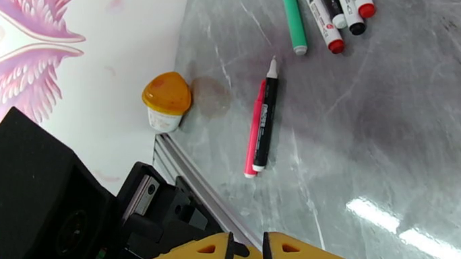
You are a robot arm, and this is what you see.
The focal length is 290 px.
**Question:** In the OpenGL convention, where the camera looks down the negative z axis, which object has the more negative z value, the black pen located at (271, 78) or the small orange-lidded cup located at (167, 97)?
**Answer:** the small orange-lidded cup

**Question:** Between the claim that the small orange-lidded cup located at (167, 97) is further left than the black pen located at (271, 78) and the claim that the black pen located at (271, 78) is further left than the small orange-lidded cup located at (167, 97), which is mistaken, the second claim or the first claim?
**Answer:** the second claim

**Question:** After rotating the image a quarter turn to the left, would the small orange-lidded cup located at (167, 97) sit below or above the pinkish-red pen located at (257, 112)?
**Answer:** below

